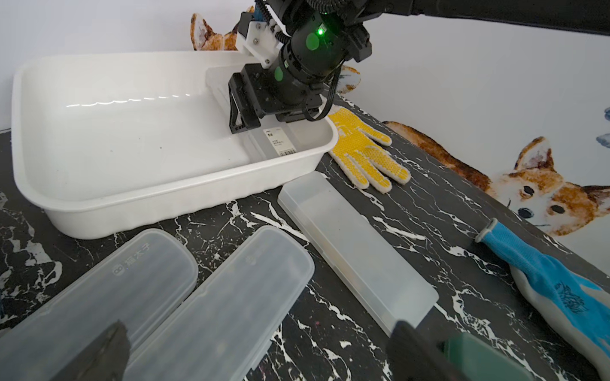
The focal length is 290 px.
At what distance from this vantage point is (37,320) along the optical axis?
19.6 cm

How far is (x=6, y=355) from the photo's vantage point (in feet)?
0.585

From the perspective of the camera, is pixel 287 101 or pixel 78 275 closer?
pixel 78 275

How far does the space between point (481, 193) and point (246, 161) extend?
1.344ft

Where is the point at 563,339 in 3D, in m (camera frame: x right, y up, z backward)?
(0.284, -0.154, -0.381)

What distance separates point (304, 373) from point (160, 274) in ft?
0.495

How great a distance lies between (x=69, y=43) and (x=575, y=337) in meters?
0.683

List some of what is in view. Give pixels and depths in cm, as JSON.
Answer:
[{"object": "white box", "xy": [171, 191], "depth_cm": 24.5}]

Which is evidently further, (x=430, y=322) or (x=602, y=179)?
(x=602, y=179)

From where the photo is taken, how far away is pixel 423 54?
1.939 feet

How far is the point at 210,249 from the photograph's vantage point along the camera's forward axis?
30.2cm

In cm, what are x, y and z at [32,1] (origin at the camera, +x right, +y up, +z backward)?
(-31.4, 20.5, -27.7)

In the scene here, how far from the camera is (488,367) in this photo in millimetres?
300

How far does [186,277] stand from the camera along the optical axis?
25.8 cm

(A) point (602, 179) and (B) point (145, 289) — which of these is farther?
(A) point (602, 179)

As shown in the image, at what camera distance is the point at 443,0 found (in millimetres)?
204

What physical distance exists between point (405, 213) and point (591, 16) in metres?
0.292

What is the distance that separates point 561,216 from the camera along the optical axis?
0.579 metres
